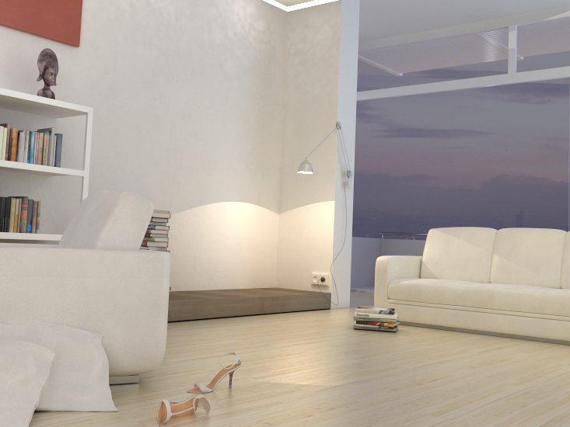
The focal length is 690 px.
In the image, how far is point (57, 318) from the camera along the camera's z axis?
272 cm

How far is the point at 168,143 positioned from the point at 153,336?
11.2ft

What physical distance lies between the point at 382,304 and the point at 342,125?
2.05 m

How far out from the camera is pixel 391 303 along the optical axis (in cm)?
590

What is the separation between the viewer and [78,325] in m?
2.77

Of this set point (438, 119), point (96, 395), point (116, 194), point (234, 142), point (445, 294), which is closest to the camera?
point (96, 395)

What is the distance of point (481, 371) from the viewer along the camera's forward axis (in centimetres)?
377

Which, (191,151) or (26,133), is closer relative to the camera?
(26,133)

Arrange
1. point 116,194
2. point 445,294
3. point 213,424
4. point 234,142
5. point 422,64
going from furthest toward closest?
point 422,64 > point 234,142 > point 445,294 > point 116,194 > point 213,424

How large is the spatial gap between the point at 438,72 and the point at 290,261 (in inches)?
320

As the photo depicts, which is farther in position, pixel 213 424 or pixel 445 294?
pixel 445 294

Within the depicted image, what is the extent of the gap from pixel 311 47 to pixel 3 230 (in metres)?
3.99

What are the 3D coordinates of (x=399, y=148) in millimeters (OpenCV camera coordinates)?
(2226, -1270, 13486)

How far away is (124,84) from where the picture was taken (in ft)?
18.8

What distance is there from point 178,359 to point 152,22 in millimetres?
3410

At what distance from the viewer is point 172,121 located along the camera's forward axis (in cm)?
617

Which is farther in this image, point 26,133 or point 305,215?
point 305,215

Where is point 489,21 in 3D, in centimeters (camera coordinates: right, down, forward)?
(261, -246, 879)

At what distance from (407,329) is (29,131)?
3214 millimetres

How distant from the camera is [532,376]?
3683mm

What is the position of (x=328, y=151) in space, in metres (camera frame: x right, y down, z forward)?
(0.45, -0.64, 7.07)

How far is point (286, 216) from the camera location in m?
7.35

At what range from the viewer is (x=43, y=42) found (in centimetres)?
512
